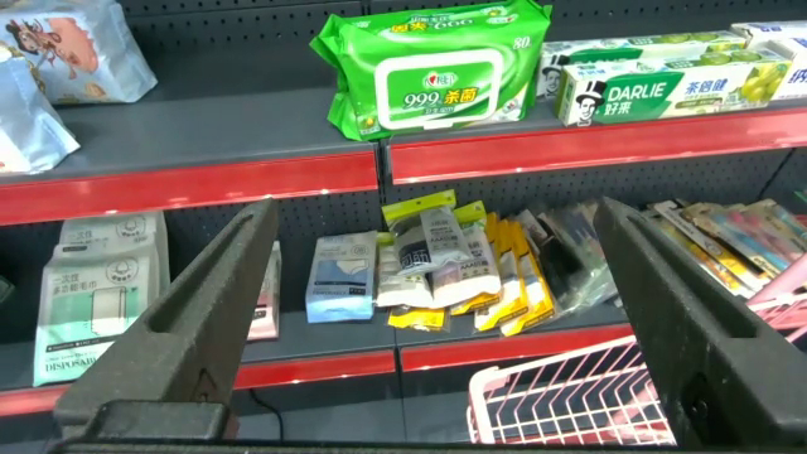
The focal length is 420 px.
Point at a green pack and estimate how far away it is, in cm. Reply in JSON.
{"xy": [634, 90], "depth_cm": 41.3}
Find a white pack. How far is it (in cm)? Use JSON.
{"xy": [38, 143], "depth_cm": 40.9}
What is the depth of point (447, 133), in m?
0.423
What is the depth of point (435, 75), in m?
0.373
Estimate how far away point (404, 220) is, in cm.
86.2
